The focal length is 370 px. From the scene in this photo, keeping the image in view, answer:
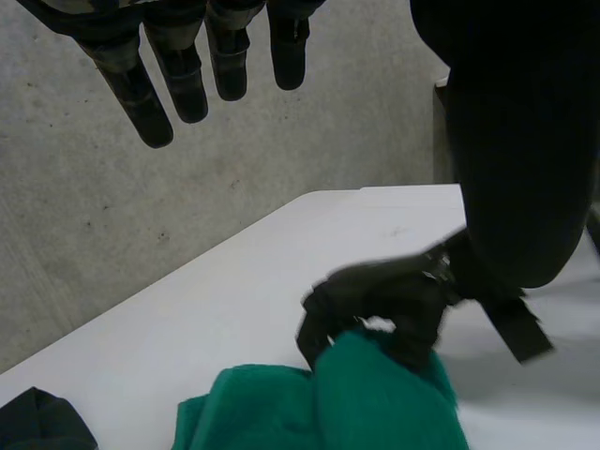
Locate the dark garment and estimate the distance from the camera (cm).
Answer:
[37,422], 36.7 cm

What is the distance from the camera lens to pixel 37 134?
0.563m

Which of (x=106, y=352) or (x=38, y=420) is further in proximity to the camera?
(x=106, y=352)

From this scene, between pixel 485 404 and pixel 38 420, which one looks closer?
pixel 485 404

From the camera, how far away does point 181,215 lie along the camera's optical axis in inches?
29.60

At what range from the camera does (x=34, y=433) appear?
0.352m

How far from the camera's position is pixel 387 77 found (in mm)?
1333

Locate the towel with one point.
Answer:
[375,403]

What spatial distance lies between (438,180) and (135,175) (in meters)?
1.423

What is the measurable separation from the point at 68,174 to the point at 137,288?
0.232 meters

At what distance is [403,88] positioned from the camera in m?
1.429

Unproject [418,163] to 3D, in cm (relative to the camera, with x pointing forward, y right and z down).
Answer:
(155.6, 49.8, -27.3)

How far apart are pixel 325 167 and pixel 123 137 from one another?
0.586 metres

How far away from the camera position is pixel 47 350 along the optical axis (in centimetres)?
57.3

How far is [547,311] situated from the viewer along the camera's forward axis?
0.359 metres

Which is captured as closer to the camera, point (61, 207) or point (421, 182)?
point (61, 207)

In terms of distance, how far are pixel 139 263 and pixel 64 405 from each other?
0.325 metres

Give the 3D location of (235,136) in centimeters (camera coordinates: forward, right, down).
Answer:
(84.3, -14.9, -21.0)

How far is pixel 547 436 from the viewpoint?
0.820 feet
